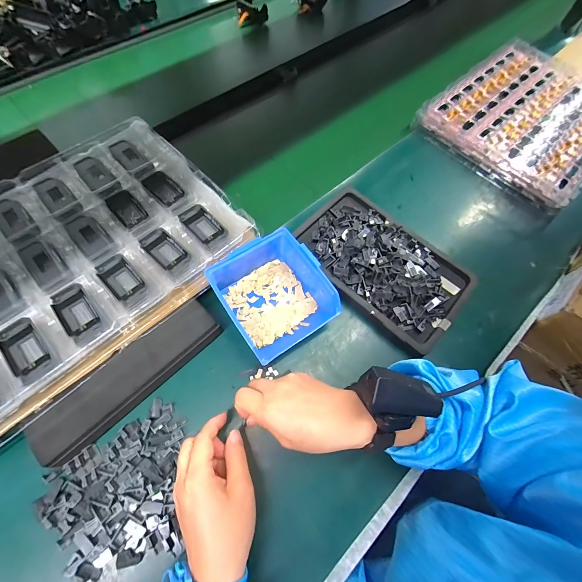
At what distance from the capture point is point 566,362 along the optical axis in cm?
41.2

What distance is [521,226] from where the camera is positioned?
49.5 cm

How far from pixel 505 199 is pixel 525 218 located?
0.156 feet

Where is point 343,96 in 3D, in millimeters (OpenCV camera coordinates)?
(207, -766, 1152)

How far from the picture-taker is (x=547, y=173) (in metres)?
0.504

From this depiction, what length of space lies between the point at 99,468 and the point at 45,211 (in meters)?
0.336

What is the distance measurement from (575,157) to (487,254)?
0.277 meters

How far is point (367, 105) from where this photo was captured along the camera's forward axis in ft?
3.727

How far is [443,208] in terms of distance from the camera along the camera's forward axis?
49.4 cm

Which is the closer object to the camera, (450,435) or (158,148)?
(450,435)

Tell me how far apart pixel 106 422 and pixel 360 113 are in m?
1.294

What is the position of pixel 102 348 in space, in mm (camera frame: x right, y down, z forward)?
(-208, 63, 321)

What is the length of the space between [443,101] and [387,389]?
23.11 inches

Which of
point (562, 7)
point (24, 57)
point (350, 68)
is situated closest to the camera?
point (24, 57)

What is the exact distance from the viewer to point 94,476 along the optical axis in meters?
0.312

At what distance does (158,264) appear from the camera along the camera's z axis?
36.1cm

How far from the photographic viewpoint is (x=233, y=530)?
0.246 metres

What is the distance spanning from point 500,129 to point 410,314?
0.424 meters

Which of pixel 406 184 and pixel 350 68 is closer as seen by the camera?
pixel 406 184

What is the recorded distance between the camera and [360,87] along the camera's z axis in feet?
3.611

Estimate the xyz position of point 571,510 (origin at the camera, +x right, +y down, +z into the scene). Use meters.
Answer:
(0.185, 0.145, 0.193)

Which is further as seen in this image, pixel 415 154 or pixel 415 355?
pixel 415 154

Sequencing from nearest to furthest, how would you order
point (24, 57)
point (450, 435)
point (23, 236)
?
point (450, 435), point (23, 236), point (24, 57)
